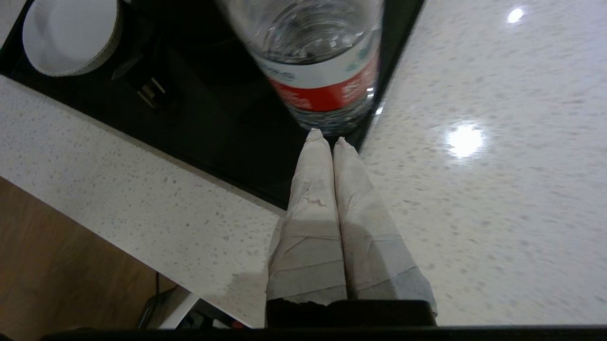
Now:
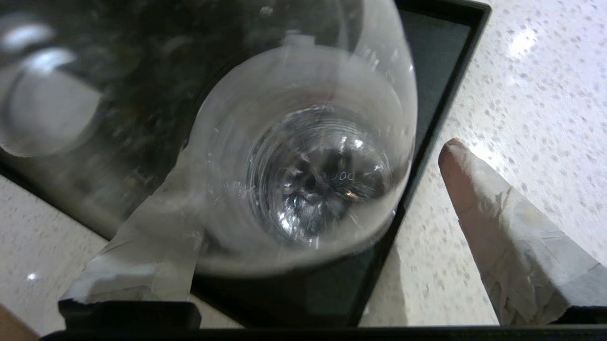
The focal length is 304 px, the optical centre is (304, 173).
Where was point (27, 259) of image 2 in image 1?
[66, 163]
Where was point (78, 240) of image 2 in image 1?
[109, 144]
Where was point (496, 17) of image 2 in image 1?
out of view
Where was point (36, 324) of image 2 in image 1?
[79, 213]
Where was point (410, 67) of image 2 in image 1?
out of view
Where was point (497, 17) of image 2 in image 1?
out of view
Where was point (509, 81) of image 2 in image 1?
out of view
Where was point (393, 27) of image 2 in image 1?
out of view
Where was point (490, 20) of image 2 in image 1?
out of view
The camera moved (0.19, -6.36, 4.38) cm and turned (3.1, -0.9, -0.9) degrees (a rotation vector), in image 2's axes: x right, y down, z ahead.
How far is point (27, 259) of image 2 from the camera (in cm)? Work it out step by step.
Match in image 1: (66, 163)
Lens distortion: small
Corrected for the turn = (66, 163) rotated by (-3.1, 0.9, 0.9) degrees = (74, 176)
Shift in y = 176 - 259 = -83 px
Pixels from centre = 176 - 173 = 3 px
Depth = (focal length * move down - pixels from centre * move ahead) / shift = (304 * (-6.36) - 3 * 4.38) / (-83) = (-1933.44 - 13.14) / (-83) = -1946.58 / (-83) = 23.5 cm
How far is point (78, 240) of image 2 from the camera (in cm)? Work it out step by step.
Match in image 1: (109, 144)
Lens distortion: small
Corrected for the turn = (109, 144) rotated by (-3.1, 0.9, 0.9) degrees = (117, 158)
Shift in y = 158 - 240 = -82 px
Pixels from centre = 158 - 173 = -15 px
Depth = (focal length * move down - pixels from centre * move ahead) / shift = (304 * (-6.36) - (-15) * 4.38) / (-82) = (-1933.44 - (-65.7)) / (-82) = -1867.74 / (-82) = 22.8 cm
